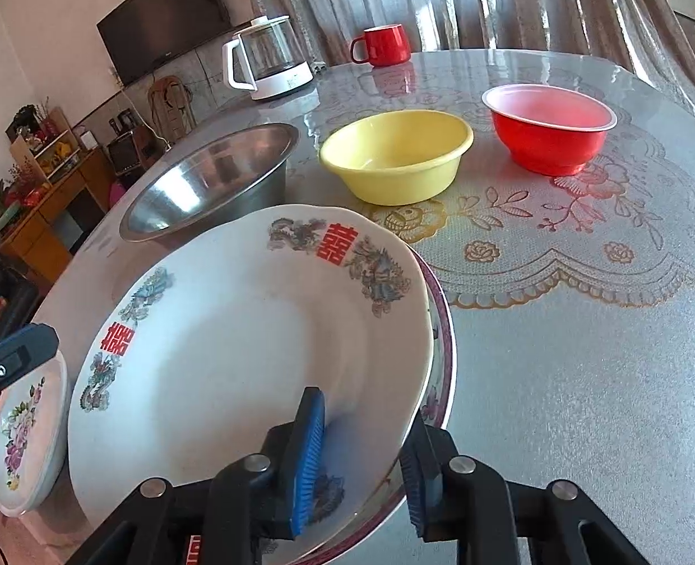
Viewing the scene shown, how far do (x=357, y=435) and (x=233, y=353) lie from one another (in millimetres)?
93

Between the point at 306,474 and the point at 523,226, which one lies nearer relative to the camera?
the point at 306,474

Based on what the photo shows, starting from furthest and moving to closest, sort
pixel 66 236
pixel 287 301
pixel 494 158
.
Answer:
pixel 66 236 → pixel 494 158 → pixel 287 301

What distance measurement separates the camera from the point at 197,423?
0.497ft

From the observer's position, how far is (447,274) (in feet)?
0.621

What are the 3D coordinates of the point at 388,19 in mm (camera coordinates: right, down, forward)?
(192, -1337, 1358)

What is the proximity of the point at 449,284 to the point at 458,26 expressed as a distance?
1.781m

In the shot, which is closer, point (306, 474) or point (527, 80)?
point (306, 474)

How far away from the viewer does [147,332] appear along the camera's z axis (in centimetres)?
18.6

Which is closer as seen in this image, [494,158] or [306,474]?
[306,474]

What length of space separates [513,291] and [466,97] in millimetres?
337

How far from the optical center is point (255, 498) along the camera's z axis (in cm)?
6.4

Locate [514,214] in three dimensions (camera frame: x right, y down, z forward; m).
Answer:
(0.112, -0.048, 0.210)

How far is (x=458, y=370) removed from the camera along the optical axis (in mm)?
148

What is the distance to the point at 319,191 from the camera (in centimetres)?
28.9

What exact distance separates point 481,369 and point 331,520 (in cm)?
9.6

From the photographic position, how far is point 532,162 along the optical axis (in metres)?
0.229

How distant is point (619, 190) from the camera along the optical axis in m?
0.203

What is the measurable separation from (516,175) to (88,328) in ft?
1.306

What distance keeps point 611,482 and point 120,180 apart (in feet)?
9.856

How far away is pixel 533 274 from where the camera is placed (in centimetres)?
17.3

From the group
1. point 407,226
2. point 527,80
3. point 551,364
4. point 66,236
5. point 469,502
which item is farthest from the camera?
point 66,236

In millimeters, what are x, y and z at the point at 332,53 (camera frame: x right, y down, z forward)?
(-90, -1249, 1575)
